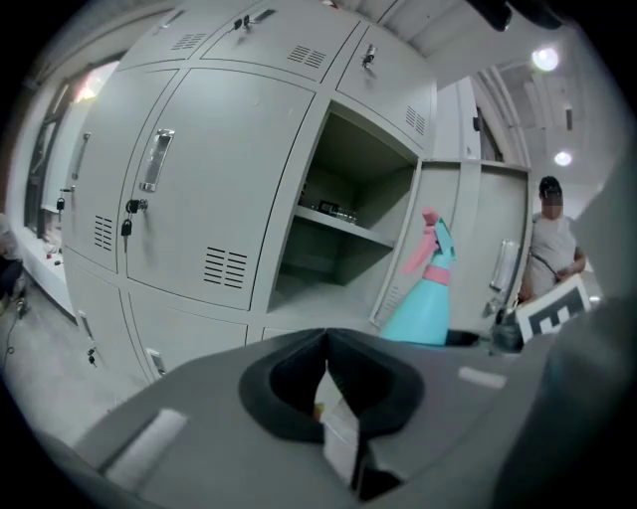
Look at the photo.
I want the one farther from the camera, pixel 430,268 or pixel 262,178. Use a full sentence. From the camera's viewpoint, the farther of pixel 430,268 and pixel 262,178 is pixel 262,178.
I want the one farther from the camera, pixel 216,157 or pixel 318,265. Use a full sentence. From the camera's viewpoint, the farther of pixel 216,157 and pixel 318,265 is pixel 318,265.
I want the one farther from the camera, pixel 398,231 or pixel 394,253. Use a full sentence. From the camera's viewpoint, the farther of pixel 398,231 and pixel 394,253 is pixel 398,231.
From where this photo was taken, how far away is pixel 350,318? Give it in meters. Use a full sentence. Pixel 350,318 has a depth from the camera of 0.331 m.
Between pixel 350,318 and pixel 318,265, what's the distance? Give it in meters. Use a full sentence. Pixel 318,265 lies at a distance from pixel 350,318 of about 0.381 m.
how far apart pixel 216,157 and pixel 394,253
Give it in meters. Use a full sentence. The segment joining pixel 216,157 and pixel 394,253 has a length of 0.385 m.
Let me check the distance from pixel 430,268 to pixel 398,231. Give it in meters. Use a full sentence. In the real scene, pixel 430,268 and pixel 398,231 are separated by 0.270 m, point to point.
